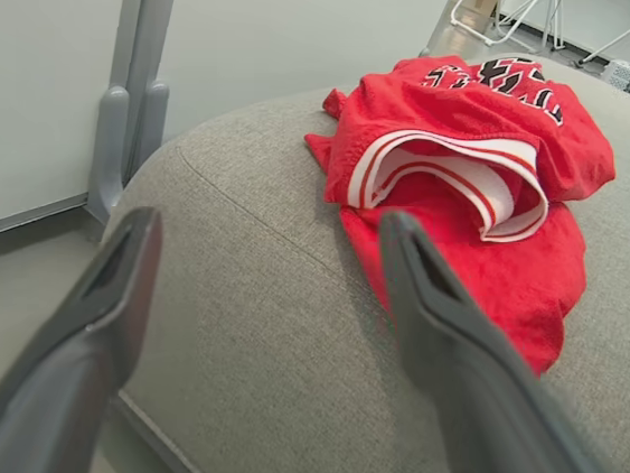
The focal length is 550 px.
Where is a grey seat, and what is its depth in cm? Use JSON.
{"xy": [276, 404], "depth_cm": 35.2}
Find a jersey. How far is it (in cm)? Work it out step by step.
Position in the image: (464, 146)
Edges: (337, 129), (582, 237)
Size in pixels = √((582 − 337)² + (237 − 129)²) = 268 px
Actual size ≈ 15.8 cm
Distance = focal length × actual size / size in pixels = 550 × 15.8 / 268 = 32.4 cm
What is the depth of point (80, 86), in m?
0.639
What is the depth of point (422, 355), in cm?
8.1
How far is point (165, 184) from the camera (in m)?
0.414
